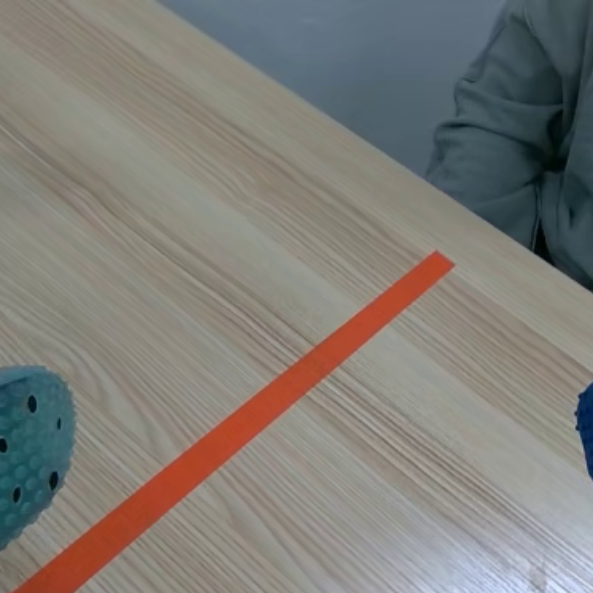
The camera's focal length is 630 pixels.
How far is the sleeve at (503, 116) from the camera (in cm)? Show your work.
Actual size ≈ 11.3 cm
Edge pixels: (454, 104), (553, 129)
Size in the image = √((553 - 454)² + (129 - 104)²) = 102 px
Distance from the camera = focal length · actual size / size in the image = 630 · 11.3 / 102 = 69.8 cm
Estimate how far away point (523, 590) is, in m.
0.34
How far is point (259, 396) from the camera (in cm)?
37.6
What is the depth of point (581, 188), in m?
0.66
